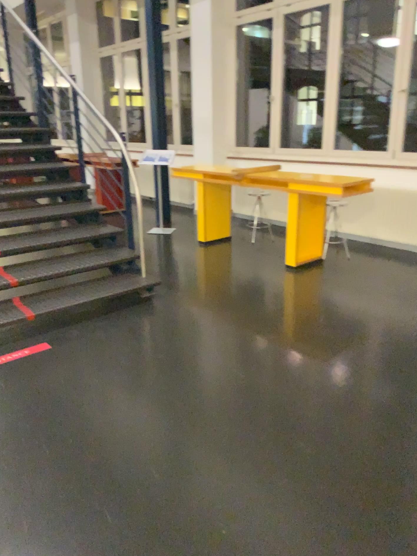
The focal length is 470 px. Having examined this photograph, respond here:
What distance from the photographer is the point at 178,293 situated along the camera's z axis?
13.0 feet

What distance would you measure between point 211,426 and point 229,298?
1.68 metres

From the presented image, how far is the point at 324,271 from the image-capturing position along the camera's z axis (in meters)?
4.45

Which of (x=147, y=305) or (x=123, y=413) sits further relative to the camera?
(x=147, y=305)

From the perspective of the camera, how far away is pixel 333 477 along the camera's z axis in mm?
1943

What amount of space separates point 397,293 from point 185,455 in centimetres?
250

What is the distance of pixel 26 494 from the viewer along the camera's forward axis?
1881 mm

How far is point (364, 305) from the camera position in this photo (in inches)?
144

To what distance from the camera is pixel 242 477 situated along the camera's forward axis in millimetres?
1952

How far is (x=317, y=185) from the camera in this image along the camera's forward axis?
4.25 m

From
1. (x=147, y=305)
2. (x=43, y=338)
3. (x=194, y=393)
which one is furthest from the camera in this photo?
(x=147, y=305)

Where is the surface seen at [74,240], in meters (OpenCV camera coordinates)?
(-1.17, -0.32, 4.06)

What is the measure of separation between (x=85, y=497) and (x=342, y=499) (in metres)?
1.01

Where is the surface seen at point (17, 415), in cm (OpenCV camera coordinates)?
(-97, 70, 238)

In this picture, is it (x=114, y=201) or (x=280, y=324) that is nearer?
(x=280, y=324)

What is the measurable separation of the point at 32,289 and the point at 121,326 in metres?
0.77

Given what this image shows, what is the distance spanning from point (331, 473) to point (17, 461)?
4.46 ft

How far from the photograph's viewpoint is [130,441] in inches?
85.8

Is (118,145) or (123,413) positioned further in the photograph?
(118,145)

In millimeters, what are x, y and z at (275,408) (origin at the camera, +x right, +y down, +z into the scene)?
(344, 669, 2398)

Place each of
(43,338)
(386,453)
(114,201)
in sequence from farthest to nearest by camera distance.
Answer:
(114,201), (43,338), (386,453)

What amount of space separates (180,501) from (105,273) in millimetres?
2484

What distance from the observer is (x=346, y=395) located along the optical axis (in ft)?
8.19
